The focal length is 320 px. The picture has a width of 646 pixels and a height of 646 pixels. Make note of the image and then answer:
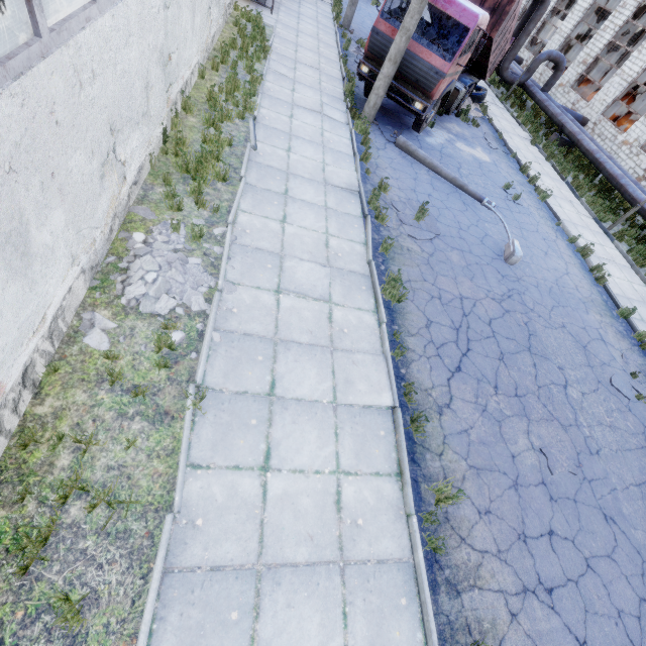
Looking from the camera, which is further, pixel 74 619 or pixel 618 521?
pixel 618 521

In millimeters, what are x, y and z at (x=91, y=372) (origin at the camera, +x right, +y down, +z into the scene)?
(-2947, 636, 4109)

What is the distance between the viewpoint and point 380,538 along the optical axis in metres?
4.20

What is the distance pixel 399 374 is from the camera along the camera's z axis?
5.80m

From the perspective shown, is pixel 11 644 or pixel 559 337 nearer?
pixel 11 644

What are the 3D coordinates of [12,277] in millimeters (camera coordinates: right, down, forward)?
(-2924, -433, 3043)

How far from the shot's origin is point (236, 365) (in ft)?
15.9

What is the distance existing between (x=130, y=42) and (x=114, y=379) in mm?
4723

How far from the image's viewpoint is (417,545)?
4.17 meters

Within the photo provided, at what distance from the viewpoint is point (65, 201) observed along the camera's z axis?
369cm

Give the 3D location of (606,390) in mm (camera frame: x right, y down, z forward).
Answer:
(6756, 1602, 7707)

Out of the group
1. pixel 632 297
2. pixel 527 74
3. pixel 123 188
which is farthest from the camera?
pixel 527 74

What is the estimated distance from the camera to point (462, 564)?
437cm

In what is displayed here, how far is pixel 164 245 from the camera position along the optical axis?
5.58m

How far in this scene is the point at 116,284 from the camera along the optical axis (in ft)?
16.0

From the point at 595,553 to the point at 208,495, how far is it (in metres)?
6.08

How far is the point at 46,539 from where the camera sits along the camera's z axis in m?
3.13

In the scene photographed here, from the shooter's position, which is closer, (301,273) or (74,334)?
(74,334)

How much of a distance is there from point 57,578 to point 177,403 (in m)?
1.91

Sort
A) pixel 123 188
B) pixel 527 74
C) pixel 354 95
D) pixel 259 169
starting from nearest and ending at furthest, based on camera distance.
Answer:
pixel 123 188 → pixel 259 169 → pixel 354 95 → pixel 527 74

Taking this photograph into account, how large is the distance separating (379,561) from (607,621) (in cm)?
364

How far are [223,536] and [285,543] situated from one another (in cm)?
72

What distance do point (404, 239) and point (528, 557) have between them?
264 inches
